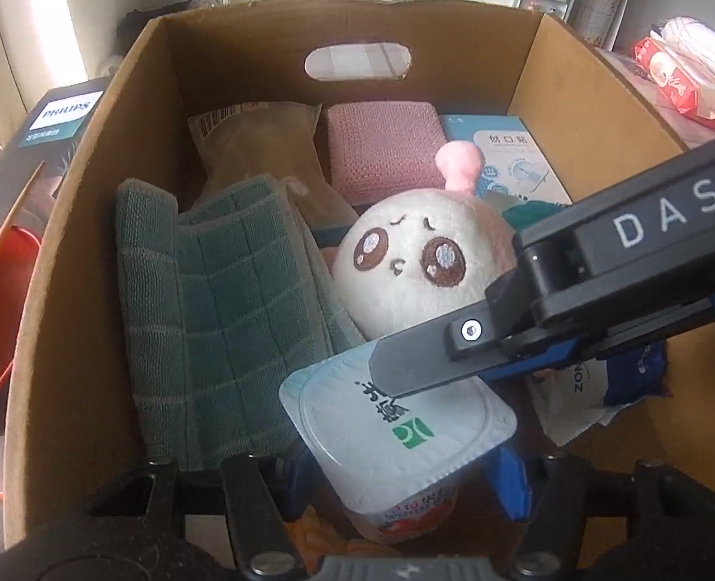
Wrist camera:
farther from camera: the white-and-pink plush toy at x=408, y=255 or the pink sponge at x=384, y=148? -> The pink sponge.
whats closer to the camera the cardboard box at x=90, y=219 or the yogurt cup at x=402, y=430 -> The yogurt cup.
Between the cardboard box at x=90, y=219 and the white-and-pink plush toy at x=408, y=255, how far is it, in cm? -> 13.1 centimetres.
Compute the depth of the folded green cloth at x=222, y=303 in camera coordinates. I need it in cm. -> 21.6 centimetres.
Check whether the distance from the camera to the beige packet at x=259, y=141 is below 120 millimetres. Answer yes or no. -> No.
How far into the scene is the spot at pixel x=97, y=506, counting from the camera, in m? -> 0.073 metres.
